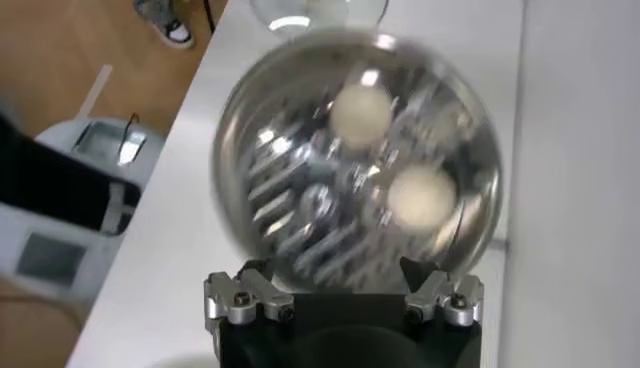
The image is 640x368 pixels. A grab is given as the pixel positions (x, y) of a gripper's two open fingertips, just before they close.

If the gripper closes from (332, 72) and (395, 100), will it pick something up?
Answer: No

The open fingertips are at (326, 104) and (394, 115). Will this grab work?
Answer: Yes

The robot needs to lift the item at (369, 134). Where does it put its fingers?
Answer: [[324, 105], [393, 133]]

